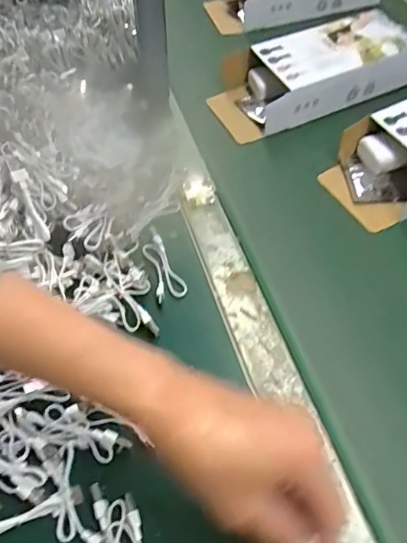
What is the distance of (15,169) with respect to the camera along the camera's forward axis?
422 millimetres

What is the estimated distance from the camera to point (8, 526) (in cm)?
33.0

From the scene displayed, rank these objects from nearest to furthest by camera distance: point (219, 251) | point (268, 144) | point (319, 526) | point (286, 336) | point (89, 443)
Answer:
point (319, 526)
point (89, 443)
point (286, 336)
point (219, 251)
point (268, 144)

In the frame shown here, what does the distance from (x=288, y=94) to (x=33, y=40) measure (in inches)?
11.71

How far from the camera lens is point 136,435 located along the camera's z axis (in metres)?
0.360

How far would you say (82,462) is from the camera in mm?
353

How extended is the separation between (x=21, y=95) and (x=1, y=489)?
35.8cm

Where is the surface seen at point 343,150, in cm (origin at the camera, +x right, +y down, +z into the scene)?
(15.3, -13.3, 53.3)

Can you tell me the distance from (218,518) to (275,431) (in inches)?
2.10

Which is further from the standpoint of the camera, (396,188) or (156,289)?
(396,188)

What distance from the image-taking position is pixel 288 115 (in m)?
0.562

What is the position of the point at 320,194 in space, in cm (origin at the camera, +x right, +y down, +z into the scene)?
(13.1, -8.6, 54.5)

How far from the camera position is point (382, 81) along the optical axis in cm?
57.0

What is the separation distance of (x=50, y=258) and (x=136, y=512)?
0.747 feet

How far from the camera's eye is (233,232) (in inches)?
19.04

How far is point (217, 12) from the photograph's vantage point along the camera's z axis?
707mm

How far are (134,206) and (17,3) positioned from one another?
289mm

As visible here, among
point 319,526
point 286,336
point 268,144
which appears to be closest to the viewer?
point 319,526

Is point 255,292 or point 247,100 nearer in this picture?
point 255,292

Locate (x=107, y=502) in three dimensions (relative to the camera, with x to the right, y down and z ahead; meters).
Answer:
(-0.066, 0.159, 0.338)

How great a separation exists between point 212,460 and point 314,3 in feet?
2.235

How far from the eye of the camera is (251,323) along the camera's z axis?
0.432 meters
